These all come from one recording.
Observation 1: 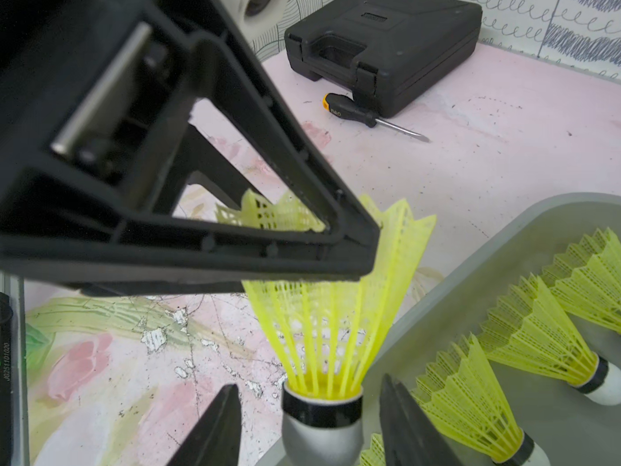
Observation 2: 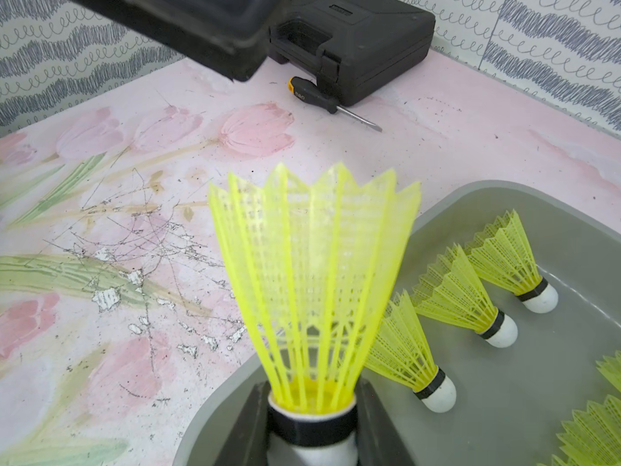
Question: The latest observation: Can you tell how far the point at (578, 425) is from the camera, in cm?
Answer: 21.7 centimeters

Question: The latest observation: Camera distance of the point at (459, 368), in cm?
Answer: 24.3 centimeters

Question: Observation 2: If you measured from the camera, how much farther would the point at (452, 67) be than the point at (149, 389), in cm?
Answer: 22.9 centimeters

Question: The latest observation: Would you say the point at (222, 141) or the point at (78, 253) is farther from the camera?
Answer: The point at (222, 141)

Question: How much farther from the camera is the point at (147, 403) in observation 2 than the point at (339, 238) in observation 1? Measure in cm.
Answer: 16.2 centimeters

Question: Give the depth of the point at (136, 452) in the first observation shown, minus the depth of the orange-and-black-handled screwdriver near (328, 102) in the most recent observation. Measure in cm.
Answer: -17.2 centimeters

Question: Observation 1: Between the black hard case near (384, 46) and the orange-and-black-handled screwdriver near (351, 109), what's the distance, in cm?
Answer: 8.2 centimeters

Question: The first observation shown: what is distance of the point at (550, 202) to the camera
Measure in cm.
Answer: 22.0 centimeters

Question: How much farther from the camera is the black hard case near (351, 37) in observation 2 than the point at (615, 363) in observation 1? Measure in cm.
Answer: 20.0 centimeters

